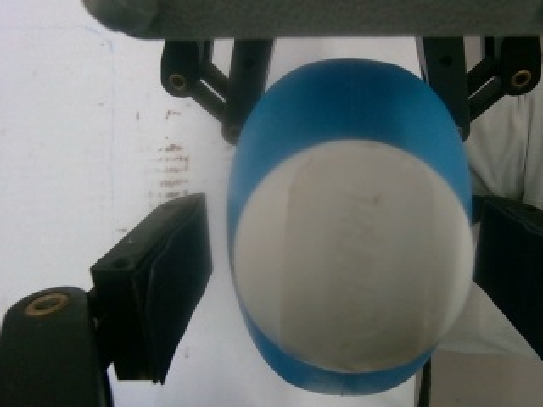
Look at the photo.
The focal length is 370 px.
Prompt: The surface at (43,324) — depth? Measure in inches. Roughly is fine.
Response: 3 inches

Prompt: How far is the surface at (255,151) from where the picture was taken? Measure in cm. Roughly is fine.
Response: 5 centimeters

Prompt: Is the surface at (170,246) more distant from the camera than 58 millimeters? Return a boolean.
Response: true

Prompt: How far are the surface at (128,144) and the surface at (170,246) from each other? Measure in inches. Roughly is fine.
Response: 12 inches

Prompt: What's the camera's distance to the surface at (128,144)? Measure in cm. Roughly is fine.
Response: 37 centimeters

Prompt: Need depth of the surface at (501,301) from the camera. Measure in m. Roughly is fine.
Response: 0.10 meters

